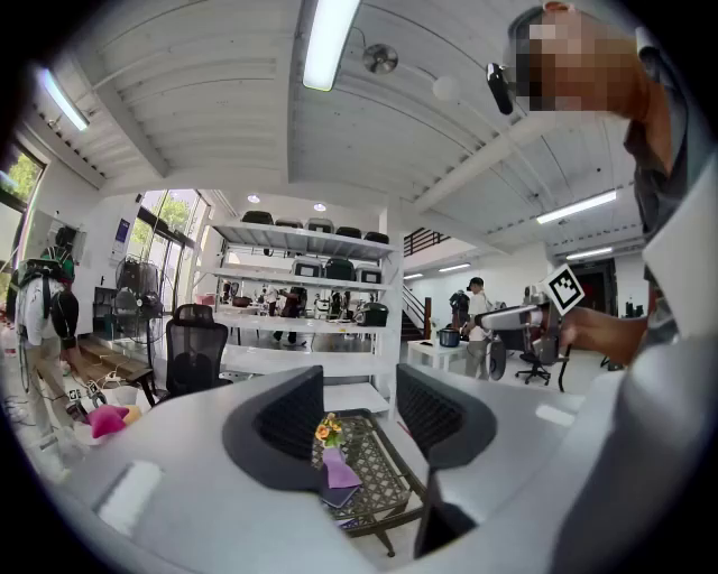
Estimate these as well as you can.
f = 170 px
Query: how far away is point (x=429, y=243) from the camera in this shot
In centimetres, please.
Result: 569.8 centimetres
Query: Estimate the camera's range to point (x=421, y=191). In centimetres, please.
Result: 233.0 centimetres
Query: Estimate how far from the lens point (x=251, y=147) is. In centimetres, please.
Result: 139.8 centimetres
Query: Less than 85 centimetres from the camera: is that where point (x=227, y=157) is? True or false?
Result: false
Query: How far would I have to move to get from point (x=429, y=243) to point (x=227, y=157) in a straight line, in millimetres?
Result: 5869 millimetres
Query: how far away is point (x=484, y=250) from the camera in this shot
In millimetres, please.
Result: 4176 millimetres
